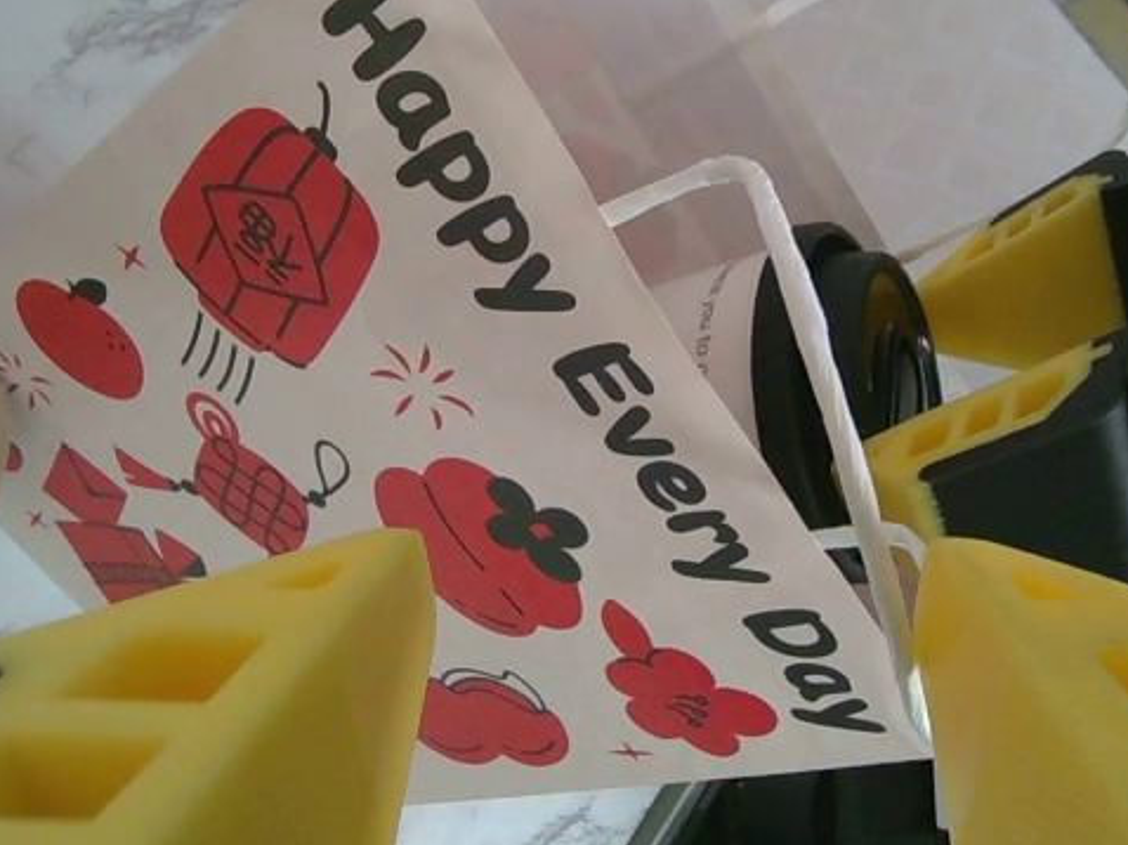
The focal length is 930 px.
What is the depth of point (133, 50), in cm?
39.5
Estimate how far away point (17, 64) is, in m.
0.35
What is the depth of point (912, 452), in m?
0.18
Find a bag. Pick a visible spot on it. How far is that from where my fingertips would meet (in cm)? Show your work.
Where the fingertips would meet: pixel (678, 581), depth ≈ 9.5 cm
Bag: pixel (286, 322), depth ≈ 20.0 cm
Forward = object depth − fingertip depth = 20.0 − 9.5 = 10.5 cm
Right of the fingertips ≈ -8.4 cm
Down from the fingertips ≈ -2.3 cm
Total distance = √(forward² + right² + down²) = √(10.5² + (-8.4)² + (-2.3)²) = 13.6 cm
